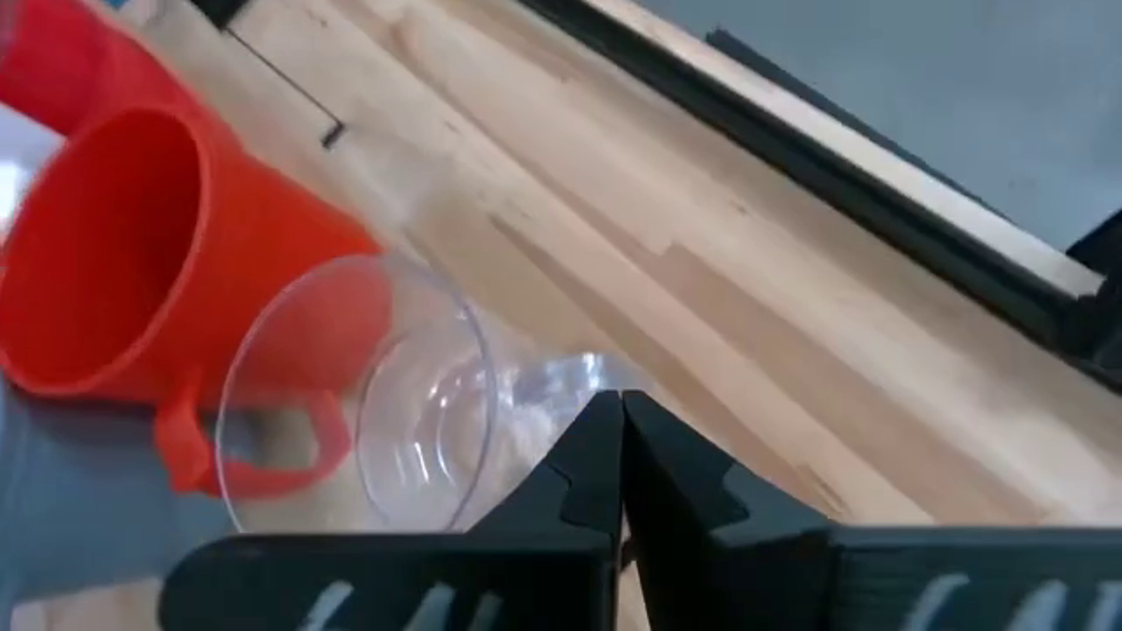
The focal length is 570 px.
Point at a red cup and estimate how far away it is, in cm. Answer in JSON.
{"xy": [165, 235], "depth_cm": 19.7}
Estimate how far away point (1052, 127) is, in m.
0.280
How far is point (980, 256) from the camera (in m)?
0.271
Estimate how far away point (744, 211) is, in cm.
33.6
